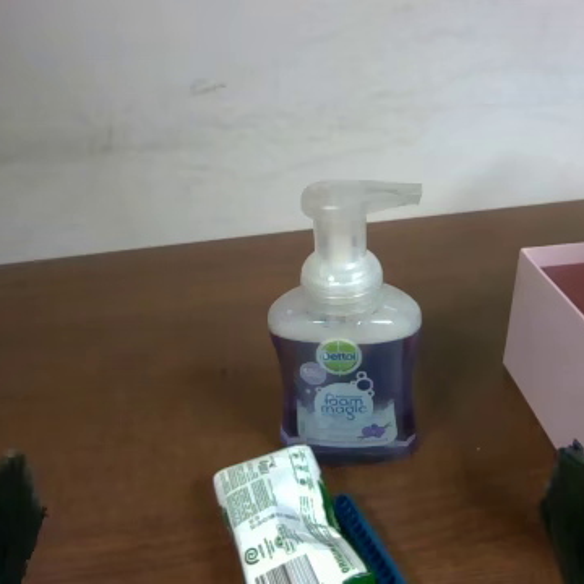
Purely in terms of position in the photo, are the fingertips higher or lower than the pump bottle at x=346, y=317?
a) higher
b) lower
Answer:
b
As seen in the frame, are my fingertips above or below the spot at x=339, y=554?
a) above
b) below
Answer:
a
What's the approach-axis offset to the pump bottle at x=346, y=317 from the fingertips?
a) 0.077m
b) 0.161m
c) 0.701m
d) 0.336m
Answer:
b
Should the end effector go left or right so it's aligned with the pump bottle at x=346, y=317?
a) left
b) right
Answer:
b
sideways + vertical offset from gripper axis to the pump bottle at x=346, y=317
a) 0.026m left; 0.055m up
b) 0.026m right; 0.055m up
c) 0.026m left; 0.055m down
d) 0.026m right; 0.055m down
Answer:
d
